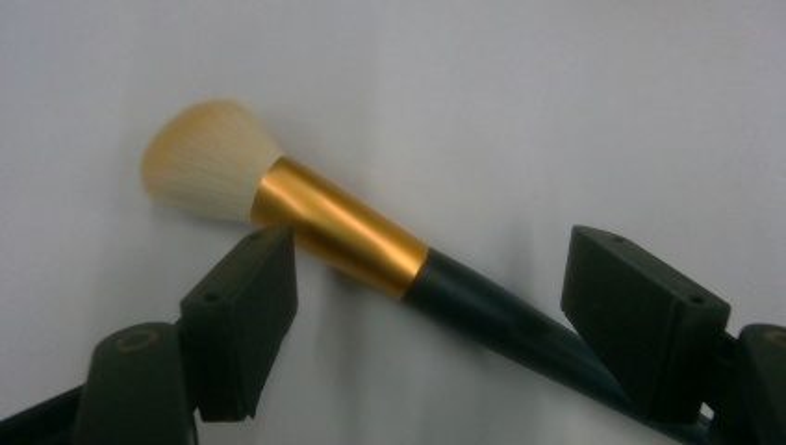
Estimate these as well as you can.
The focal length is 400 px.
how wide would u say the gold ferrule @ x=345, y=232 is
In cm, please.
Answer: 1.8 centimetres.
